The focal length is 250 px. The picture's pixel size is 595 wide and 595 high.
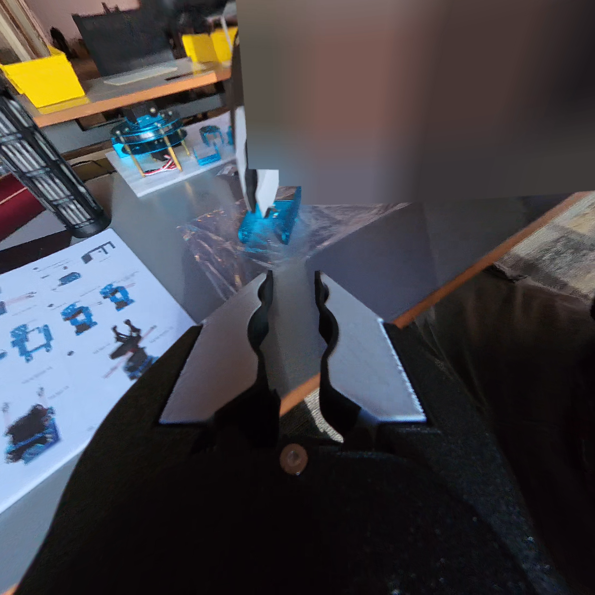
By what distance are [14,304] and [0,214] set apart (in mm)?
196

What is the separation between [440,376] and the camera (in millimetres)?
75

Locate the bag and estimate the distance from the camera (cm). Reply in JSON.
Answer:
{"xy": [219, 257], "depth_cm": 30.3}

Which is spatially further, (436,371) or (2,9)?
(2,9)

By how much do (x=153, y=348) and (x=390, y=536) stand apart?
24.0cm

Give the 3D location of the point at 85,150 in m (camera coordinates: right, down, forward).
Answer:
(-0.908, -0.630, 1.070)

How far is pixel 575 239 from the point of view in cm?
124.9

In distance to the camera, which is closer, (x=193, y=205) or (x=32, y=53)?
(x=193, y=205)

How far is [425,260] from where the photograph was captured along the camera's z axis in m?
0.26

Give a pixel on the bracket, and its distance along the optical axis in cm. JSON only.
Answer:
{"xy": [267, 225], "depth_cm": 33.1}

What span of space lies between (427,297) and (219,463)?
0.23 meters

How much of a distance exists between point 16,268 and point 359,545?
486mm

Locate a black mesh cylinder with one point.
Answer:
(41, 174)

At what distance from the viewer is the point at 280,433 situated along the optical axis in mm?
210

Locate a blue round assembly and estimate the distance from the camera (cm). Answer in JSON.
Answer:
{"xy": [148, 135], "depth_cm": 40.8}

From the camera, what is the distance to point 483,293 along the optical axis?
1.310ft

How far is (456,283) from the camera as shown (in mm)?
248

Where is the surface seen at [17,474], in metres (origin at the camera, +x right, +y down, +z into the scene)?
(-0.194, 0.123, 0.173)

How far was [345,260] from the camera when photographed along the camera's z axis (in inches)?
10.94

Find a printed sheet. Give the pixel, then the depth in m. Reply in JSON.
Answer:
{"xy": [64, 322], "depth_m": 0.260}

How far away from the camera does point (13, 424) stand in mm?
195

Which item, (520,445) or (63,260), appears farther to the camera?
(63,260)
